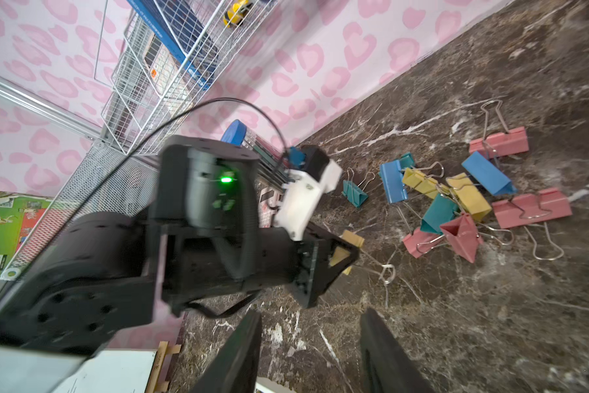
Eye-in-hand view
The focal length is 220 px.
**Quick one: tapping the pink clip at [526, 209] to move it nearer the teal clip at [406, 160]. left or right side, as seen in the image?**
Right

**Would the pink clip at [526, 209] lead if the teal clip at [406, 160] and the pink clip at [526, 209] got reeled in toward the camera together?**
Yes

**If the pink clip at [526, 209] tows the teal clip at [406, 160] behind it, which way is the pair heading in the image, left or right?**
Right

